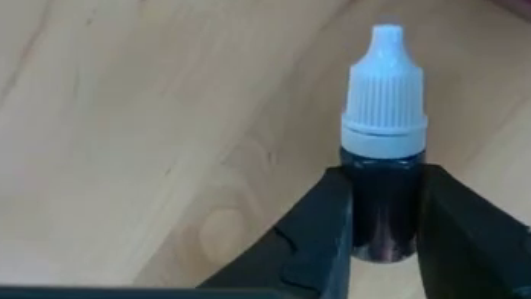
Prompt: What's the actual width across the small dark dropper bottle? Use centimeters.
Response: 1.6

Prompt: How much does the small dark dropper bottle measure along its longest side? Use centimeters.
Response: 4.7

